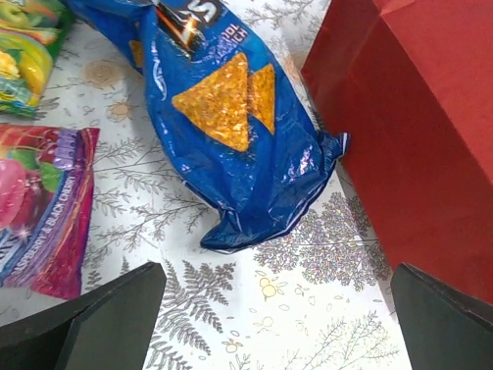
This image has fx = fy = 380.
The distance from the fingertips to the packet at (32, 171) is 20 centimetres.
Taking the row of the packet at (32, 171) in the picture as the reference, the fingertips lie below it.
